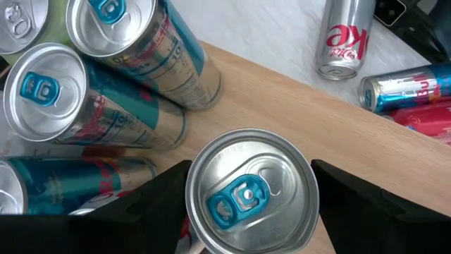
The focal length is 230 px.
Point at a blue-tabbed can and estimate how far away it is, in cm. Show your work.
Location: (412, 87)
Endpoints: (403, 70), (409, 106)
Span in the image = √((409 - 403)² + (106 - 70)²) = 36 px
Physical span ≈ 4.8 cm
Distance = focal length · physical span / span in the image = 230 · 4.8 / 36 = 30.7 cm
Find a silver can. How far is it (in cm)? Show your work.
Location: (252, 194)
Endpoints: (186, 191), (318, 191)
Span in the image = 318 - 186 = 132 px
Physical span ≈ 5.0 cm
Distance = focal length · physical span / span in the image = 230 · 5.0 / 132 = 8.7 cm
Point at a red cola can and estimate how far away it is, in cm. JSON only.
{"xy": [426, 118], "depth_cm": 26.8}
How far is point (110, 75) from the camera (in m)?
0.129
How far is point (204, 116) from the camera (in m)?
0.238
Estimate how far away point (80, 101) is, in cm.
11.1
